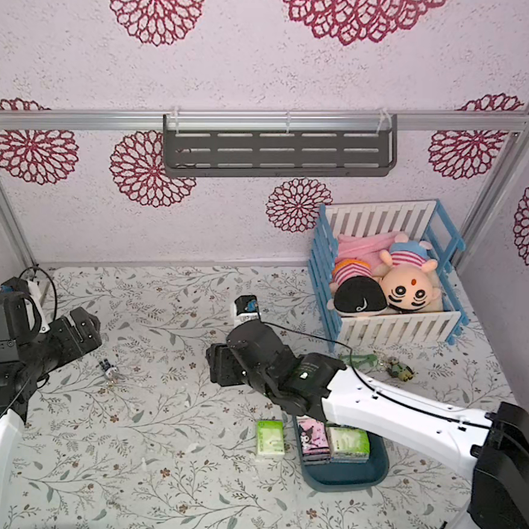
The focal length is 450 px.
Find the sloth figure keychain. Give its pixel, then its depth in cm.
(402, 371), 100.9 cm
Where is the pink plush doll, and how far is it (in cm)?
(360, 253), 113.9 cm
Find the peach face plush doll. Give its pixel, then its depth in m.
(406, 270), 1.042 m
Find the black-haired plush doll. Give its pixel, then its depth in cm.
(358, 293), 101.6 cm
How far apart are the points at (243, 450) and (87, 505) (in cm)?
31.5
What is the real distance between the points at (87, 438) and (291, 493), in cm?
42.3
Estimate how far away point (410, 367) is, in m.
1.017
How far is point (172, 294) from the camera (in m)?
1.179
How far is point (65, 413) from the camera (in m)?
0.962
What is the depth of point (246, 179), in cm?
110.0
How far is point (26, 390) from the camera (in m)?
0.515
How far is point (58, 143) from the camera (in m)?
1.008
